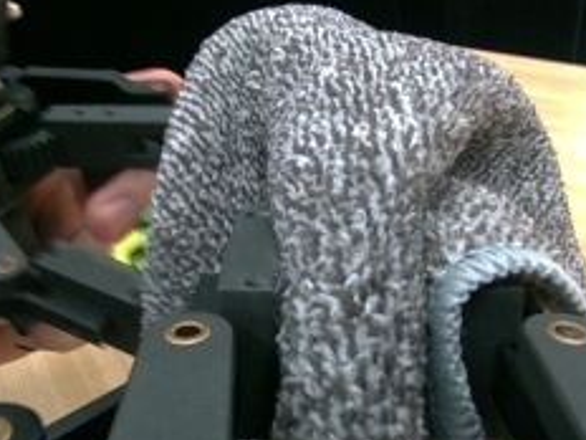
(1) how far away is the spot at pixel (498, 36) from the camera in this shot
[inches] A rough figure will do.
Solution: 54 inches from the camera.
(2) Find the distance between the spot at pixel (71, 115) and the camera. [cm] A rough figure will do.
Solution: About 18 centimetres from the camera.
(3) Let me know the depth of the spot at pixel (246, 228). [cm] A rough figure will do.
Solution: Somewhere near 9 centimetres.
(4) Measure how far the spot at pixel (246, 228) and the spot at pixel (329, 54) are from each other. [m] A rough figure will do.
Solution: It's about 0.03 metres.
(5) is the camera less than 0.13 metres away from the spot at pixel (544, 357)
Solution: Yep
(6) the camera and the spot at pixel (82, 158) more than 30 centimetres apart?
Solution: Nope
